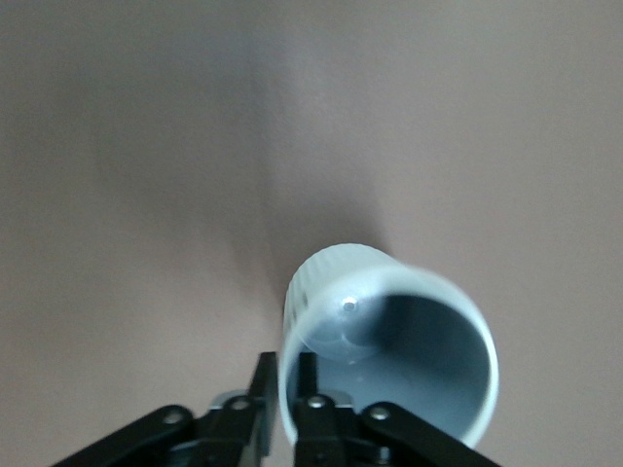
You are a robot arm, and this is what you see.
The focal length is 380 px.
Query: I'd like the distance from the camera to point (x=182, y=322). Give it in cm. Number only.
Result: 21.4
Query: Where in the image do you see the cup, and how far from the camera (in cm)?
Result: (x=389, y=360), 21.0 cm
